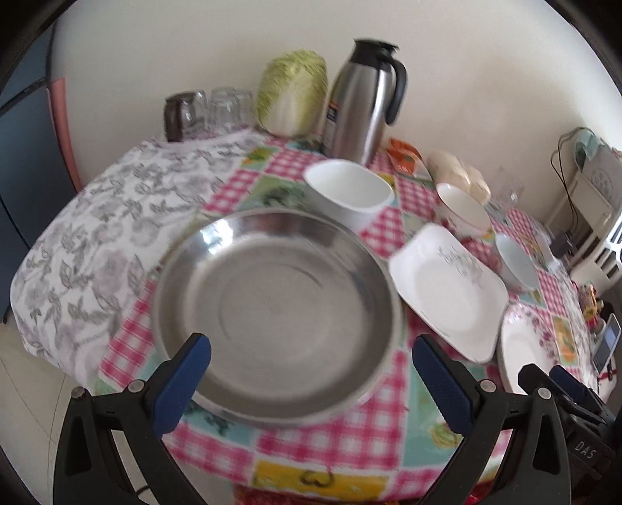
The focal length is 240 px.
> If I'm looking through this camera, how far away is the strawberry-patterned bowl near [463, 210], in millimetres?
362 millimeters
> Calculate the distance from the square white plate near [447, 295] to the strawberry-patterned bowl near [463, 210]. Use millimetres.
194 millimeters
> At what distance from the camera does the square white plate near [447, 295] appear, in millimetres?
274 millimeters
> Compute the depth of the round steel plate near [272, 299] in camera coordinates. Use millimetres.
242 millimeters
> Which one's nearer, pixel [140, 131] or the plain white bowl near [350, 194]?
the plain white bowl near [350, 194]
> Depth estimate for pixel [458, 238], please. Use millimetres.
321 millimeters
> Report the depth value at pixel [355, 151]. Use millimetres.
441 millimeters
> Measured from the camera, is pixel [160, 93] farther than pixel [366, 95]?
yes
